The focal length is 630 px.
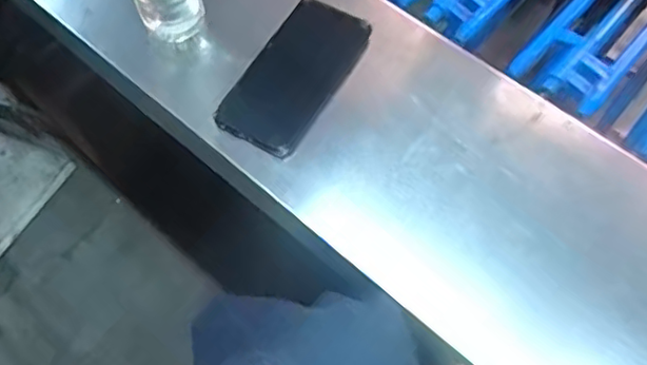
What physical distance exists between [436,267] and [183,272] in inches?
38.42

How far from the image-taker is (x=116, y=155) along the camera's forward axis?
1.469 meters

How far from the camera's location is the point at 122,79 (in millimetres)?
702

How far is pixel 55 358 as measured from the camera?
1295 mm

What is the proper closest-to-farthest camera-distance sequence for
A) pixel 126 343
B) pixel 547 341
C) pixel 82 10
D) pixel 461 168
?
1. pixel 547 341
2. pixel 461 168
3. pixel 82 10
4. pixel 126 343

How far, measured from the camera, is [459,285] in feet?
1.580

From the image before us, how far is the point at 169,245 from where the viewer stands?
1393 mm

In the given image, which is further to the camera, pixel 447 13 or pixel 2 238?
pixel 2 238

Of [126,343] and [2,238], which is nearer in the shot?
[126,343]

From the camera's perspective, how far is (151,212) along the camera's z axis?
1.423m

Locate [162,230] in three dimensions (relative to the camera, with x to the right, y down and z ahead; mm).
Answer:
(-363, 108, 1409)

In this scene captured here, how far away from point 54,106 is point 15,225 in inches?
11.86

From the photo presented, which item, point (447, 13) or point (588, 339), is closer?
point (588, 339)

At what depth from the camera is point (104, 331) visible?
1290mm

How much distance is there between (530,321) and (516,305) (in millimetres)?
15

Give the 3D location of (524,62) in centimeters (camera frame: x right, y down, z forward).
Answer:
(20.8, -12.4, 65.7)

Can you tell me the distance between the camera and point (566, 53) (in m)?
0.660

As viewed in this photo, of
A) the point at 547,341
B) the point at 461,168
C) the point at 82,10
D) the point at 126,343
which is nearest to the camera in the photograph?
the point at 547,341

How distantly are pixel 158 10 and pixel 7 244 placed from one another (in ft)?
3.500

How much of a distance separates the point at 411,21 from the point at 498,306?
0.297 m

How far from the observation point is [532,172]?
554mm

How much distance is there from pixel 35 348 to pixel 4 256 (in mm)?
244

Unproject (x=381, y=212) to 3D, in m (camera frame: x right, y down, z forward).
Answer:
(0.049, 0.025, 0.523)
